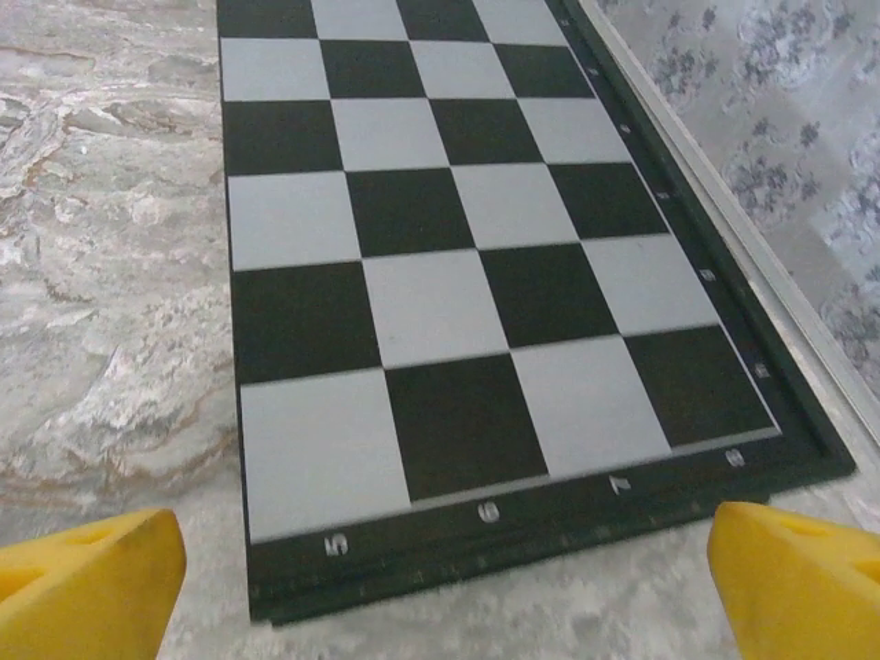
From the fingertips, the distance to the chessboard at 454,296 comes to 93 mm.
